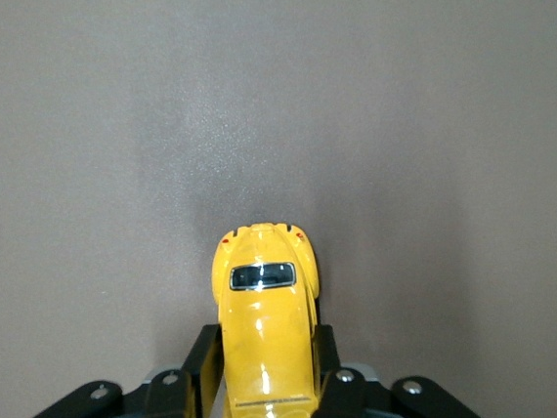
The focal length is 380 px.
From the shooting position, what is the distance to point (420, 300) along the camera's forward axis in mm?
183

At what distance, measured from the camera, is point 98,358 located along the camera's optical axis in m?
0.185

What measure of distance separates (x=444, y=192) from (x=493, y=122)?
44 millimetres

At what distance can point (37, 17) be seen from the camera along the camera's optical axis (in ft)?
0.619

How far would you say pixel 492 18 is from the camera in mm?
185

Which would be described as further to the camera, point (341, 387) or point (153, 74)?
point (153, 74)

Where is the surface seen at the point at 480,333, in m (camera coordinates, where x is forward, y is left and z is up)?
(0.182, -0.099, -0.061)

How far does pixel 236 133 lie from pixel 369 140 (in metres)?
0.066

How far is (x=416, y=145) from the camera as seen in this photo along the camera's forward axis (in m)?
0.185

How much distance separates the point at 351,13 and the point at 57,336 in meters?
0.215

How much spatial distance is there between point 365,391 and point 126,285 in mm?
125

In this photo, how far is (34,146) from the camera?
187 mm

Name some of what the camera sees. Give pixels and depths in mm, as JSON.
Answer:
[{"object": "car", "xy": [264, 290], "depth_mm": 154}]

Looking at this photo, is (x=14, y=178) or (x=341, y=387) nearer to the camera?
(x=341, y=387)

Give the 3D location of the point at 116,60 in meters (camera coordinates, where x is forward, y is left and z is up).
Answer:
(0.188, 0.080, 0.074)

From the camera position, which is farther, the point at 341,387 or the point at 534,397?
the point at 534,397

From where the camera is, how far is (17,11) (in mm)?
189

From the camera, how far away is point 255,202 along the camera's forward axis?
7.29 inches
